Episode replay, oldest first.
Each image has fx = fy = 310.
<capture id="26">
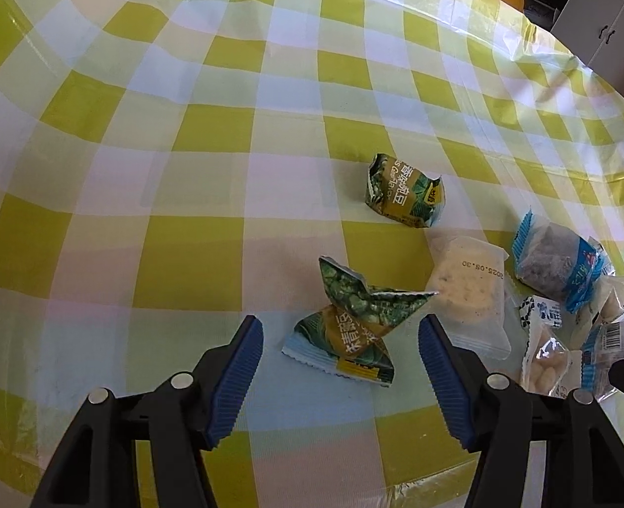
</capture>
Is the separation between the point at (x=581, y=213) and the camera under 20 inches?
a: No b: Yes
b

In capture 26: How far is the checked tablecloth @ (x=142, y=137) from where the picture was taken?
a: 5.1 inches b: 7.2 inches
b

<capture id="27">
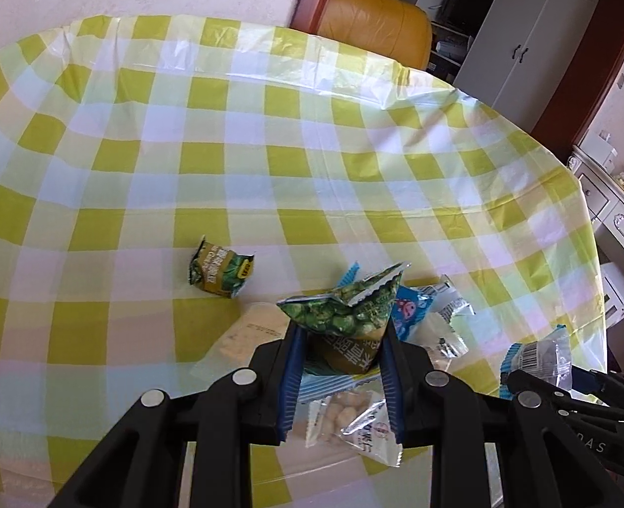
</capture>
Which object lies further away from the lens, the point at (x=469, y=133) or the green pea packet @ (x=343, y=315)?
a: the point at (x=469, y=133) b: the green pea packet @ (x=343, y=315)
a

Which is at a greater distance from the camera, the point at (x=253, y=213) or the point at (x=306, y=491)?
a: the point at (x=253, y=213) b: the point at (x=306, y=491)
a

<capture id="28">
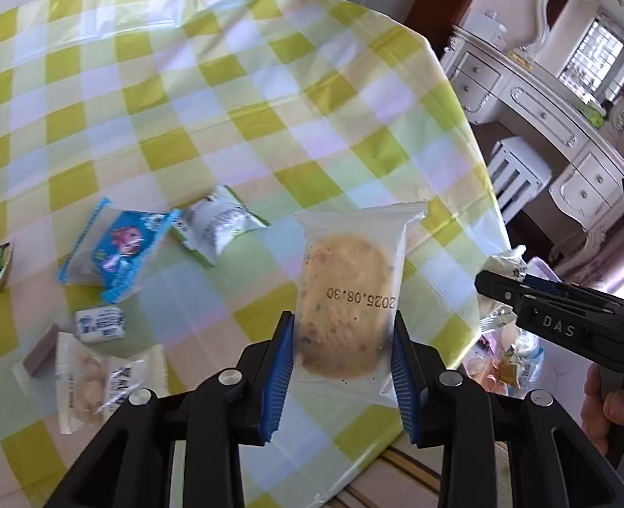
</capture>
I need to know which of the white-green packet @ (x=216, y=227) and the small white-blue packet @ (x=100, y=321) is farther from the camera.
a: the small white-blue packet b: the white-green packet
b

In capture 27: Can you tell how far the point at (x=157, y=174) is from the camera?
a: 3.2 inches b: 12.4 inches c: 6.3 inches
b

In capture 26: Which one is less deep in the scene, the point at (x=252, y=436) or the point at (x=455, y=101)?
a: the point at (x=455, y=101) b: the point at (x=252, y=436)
b

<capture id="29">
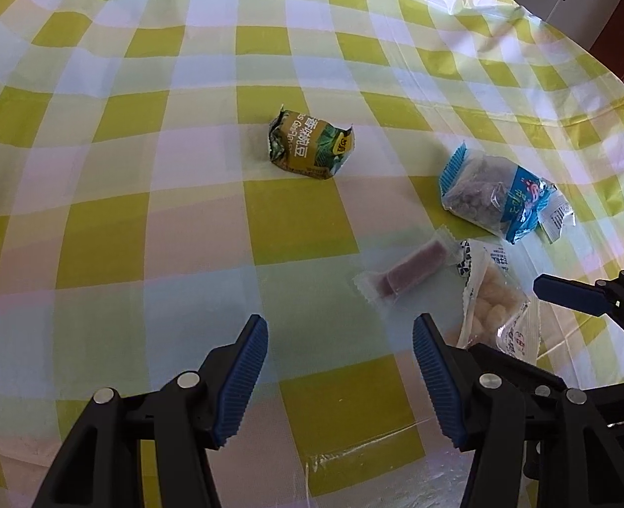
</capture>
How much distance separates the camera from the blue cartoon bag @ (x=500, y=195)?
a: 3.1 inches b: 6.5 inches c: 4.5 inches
b

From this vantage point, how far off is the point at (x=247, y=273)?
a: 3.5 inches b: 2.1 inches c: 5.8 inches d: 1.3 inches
c

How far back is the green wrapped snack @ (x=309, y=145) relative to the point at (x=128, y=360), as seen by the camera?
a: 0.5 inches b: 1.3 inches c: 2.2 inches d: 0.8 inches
c

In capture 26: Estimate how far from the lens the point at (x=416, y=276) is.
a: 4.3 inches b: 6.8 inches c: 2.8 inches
b

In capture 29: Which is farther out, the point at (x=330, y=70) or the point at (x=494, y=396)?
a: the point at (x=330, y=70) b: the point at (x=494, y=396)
a

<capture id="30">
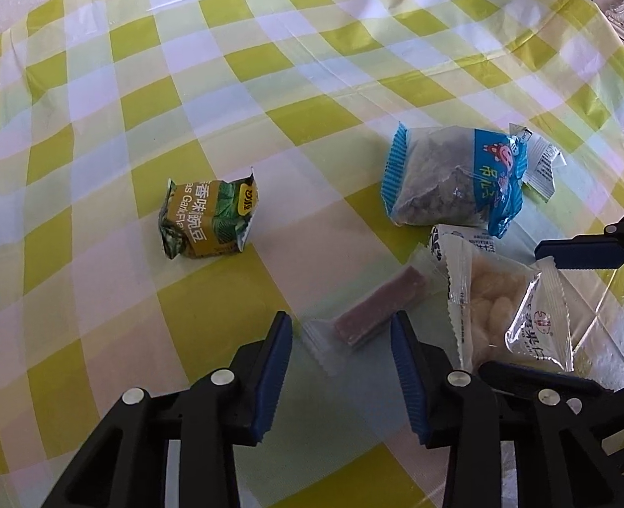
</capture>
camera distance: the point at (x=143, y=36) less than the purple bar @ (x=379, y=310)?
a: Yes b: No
b

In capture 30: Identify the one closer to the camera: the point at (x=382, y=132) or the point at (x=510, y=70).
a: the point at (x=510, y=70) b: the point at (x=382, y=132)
b

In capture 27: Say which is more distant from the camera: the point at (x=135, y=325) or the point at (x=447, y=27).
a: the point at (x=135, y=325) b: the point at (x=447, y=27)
b

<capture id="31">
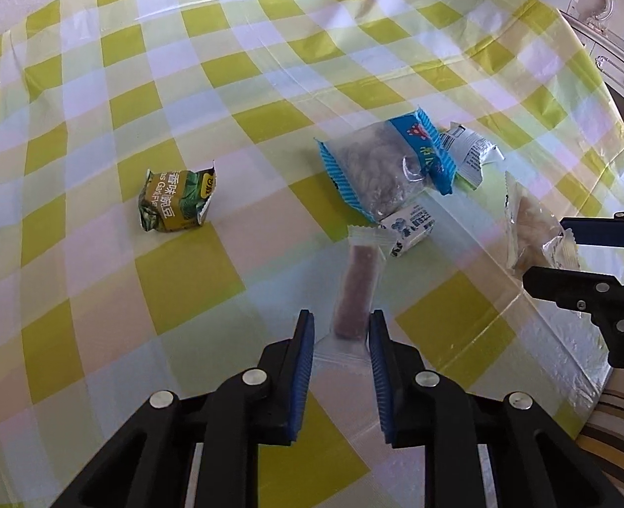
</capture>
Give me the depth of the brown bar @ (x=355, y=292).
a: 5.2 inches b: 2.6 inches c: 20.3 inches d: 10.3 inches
a

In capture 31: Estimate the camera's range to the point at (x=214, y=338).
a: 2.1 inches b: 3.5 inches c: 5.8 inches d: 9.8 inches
c

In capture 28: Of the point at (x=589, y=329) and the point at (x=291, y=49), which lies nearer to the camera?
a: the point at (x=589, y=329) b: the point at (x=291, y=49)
a

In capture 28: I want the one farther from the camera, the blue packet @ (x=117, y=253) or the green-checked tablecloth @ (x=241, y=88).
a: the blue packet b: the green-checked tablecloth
b

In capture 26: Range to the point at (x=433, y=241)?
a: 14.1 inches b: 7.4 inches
b

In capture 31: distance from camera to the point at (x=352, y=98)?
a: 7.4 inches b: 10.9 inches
b

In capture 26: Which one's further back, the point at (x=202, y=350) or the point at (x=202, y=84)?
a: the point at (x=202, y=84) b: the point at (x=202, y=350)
a

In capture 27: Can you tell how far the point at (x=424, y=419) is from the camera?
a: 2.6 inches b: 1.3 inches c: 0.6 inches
a

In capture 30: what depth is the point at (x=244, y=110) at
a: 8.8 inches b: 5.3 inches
a

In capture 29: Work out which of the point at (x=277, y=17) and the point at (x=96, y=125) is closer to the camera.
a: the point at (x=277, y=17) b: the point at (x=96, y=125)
b

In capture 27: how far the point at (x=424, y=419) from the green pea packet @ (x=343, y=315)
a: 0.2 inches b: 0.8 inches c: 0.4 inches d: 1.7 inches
d

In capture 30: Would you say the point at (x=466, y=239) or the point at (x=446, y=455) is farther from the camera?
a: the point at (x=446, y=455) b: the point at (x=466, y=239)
b

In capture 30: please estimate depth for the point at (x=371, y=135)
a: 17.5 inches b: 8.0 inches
b

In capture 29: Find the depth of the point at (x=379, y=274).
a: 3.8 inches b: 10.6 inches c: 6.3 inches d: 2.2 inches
c

